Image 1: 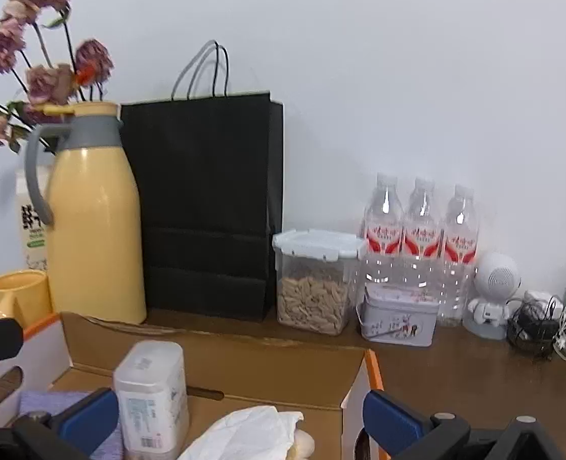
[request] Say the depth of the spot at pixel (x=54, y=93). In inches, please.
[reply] 18.2 inches
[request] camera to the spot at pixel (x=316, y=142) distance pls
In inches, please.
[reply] 24.2 inches
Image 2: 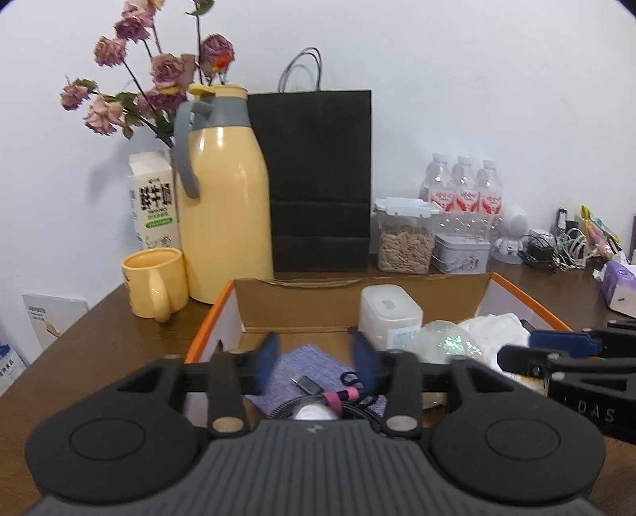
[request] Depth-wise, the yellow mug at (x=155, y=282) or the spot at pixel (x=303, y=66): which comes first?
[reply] the yellow mug at (x=155, y=282)
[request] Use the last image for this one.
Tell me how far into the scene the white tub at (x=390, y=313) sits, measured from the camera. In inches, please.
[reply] 9.3 inches
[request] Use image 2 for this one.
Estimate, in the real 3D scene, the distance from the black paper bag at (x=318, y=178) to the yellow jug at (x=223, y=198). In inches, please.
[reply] 7.5 inches
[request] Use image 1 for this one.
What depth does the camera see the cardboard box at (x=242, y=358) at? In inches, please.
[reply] 13.3 inches
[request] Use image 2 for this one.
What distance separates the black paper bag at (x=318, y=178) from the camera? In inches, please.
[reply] 19.9 inches
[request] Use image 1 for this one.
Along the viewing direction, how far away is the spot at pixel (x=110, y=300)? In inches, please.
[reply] 18.0 inches
